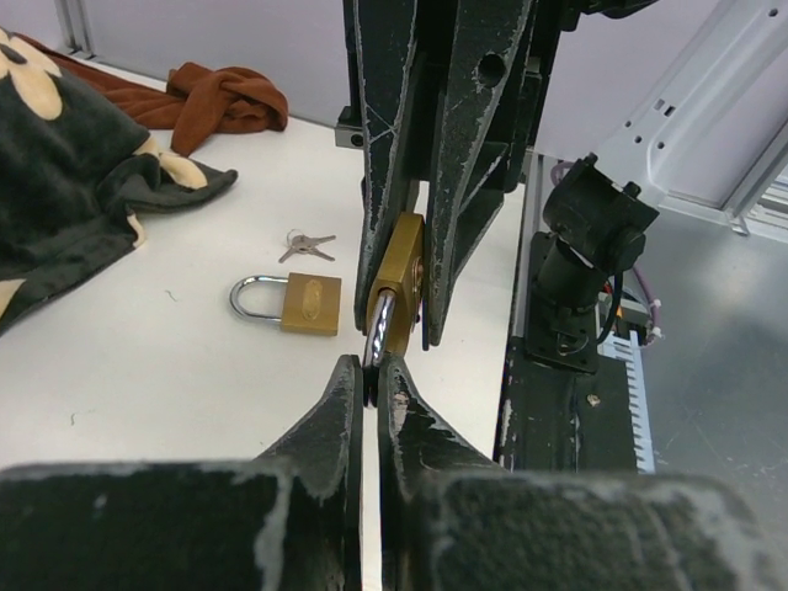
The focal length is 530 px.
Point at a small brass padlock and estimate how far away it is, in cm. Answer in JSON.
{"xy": [309, 317], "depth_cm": 47.0}
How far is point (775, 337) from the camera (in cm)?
57.7
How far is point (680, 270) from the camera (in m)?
0.638
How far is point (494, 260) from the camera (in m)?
0.593
